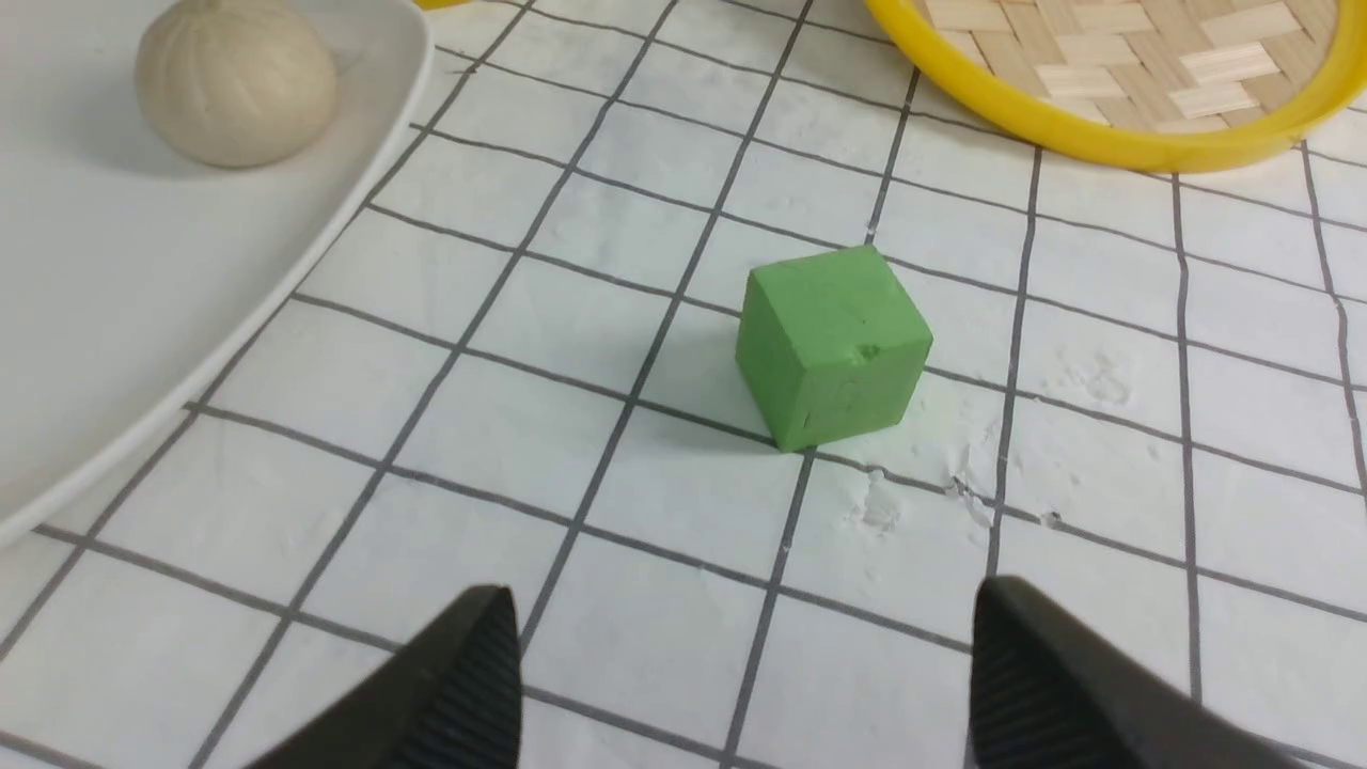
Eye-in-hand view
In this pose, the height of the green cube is 3.5 centimeters.
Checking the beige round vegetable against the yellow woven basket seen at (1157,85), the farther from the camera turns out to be the yellow woven basket.
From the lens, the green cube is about 22.3 centimeters away.
